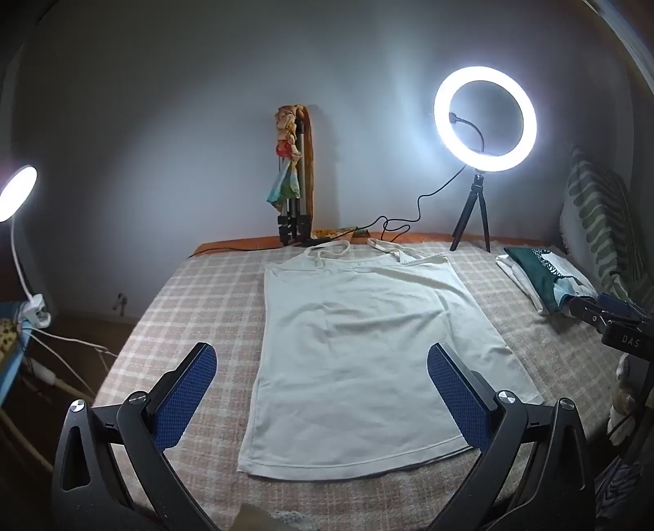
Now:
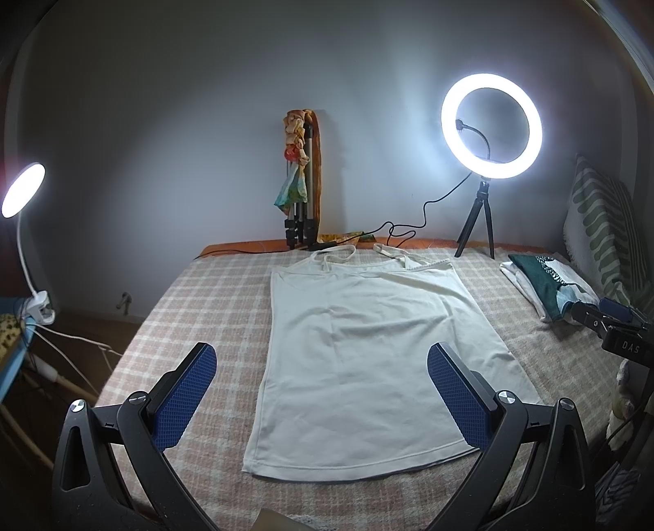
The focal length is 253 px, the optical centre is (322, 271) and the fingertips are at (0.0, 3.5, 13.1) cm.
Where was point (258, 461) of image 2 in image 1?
[253, 460]
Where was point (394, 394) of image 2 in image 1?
[390, 390]
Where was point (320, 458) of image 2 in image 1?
[316, 456]
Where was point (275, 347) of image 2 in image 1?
[269, 344]
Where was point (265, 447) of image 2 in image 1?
[260, 446]
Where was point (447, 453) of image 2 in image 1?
[445, 449]
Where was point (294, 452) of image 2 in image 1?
[289, 450]
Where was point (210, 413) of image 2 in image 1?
[205, 413]
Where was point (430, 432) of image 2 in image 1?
[427, 428]
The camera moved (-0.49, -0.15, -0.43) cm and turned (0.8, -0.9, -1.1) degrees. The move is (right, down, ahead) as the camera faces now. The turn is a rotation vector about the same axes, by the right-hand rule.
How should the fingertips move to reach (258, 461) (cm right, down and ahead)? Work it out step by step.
In image 1: (253, 460)
Lens distortion: too large to triangulate
Estimated depth ~ 19.7 cm
Right of the camera ~ -6.5 cm
Down from the camera ~ 19.3 cm
From the fingertips = (right, down, depth) - fingertips = (-6.5, 19.3, 19.7) - (0.0, 3.5, 13.1) = (-6.5, 15.8, 6.6) cm
Is that point where the fingertips would close? no
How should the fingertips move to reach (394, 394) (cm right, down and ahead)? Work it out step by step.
In image 1: (390, 390)
Lens distortion: too large to triangulate
Estimated depth ~ 26.8 cm
Right of the camera ~ 8.6 cm
Down from the camera ~ 14.7 cm
From the fingertips = (right, down, depth) - fingertips = (8.6, 14.7, 26.8) - (0.0, 3.5, 13.1) = (8.6, 11.2, 13.7) cm
Is that point where the fingertips would close? no
